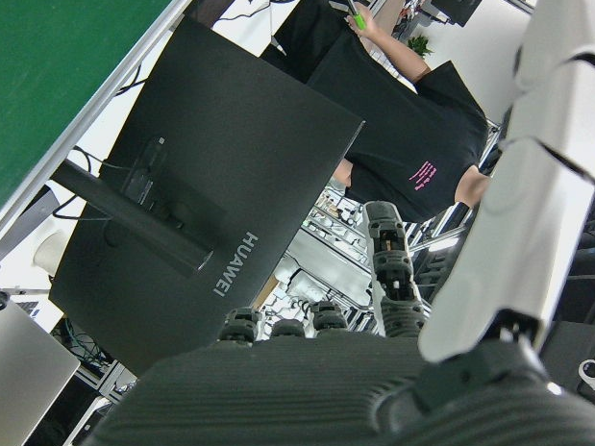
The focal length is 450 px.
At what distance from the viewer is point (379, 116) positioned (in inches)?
57.01

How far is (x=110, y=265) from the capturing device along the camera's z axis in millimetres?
709

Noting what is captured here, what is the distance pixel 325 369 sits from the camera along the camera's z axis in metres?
0.088

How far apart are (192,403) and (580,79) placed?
0.291ft

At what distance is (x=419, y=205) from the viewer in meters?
1.510

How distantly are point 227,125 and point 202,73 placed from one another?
0.084 meters

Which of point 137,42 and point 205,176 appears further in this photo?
point 205,176

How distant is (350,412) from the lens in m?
0.077

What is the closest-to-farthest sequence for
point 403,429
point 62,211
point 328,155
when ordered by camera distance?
point 403,429, point 328,155, point 62,211

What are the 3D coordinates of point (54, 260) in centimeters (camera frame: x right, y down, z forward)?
(-45.6, 6.9, 83.7)

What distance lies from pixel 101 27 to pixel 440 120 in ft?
4.392

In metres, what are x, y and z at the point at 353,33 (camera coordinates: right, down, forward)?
(0.185, -0.629, 1.476)

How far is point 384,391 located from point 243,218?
56.2cm

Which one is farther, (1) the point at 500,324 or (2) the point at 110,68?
(2) the point at 110,68

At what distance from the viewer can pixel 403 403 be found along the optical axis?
7.8 cm

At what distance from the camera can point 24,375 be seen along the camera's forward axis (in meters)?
0.812

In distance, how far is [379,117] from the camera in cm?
144.8

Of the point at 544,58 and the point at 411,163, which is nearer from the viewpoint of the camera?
the point at 544,58

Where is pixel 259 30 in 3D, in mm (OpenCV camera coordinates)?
(-100, -504, 1167)

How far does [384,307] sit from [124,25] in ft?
0.743

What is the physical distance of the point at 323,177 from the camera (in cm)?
60.2

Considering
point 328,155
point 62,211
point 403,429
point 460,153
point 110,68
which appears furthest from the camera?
point 460,153
